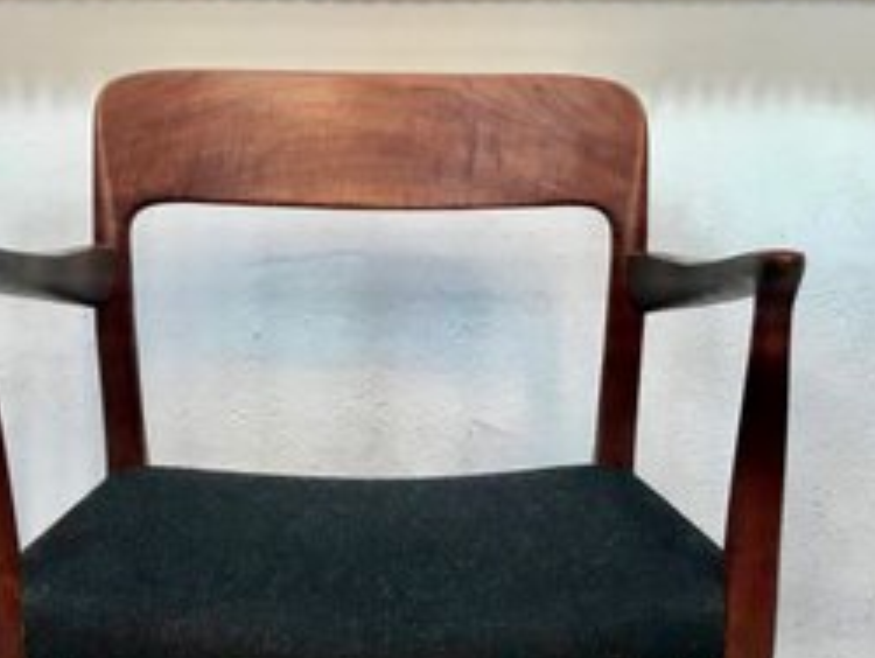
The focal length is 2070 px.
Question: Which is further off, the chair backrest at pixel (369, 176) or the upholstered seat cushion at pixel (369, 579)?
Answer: chair backrest

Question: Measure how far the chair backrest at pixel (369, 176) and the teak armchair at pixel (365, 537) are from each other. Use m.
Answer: 0.343

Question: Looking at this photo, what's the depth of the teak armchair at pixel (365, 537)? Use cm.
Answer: 145.0

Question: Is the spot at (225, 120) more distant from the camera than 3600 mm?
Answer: No

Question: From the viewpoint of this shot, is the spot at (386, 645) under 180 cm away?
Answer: Yes

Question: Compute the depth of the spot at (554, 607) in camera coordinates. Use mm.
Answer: 1338

